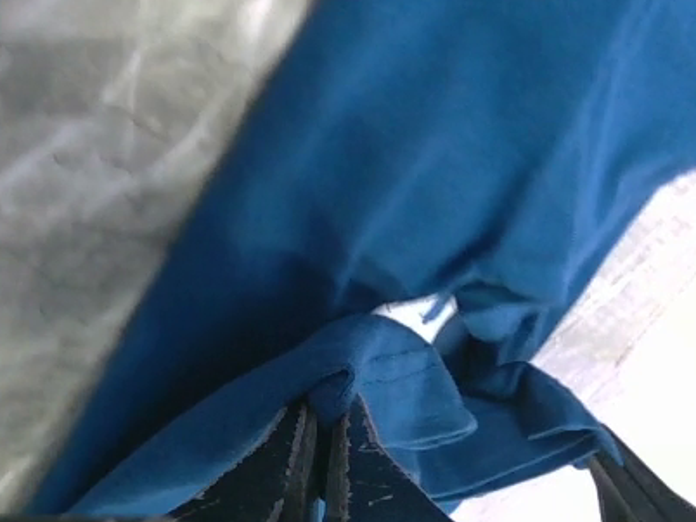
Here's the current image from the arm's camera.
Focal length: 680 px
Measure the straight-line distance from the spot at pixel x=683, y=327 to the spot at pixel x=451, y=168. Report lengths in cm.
55.3 cm
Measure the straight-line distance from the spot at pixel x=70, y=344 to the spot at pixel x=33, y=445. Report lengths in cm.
3.2 cm
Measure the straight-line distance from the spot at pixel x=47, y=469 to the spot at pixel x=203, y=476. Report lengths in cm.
4.9 cm
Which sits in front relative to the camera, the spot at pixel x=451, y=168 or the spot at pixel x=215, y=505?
the spot at pixel x=215, y=505
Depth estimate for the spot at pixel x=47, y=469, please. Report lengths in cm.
17.0 cm
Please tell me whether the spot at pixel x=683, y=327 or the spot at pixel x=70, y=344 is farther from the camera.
the spot at pixel x=683, y=327
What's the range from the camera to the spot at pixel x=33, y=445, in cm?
16.0 cm
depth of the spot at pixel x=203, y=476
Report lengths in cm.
14.9 cm
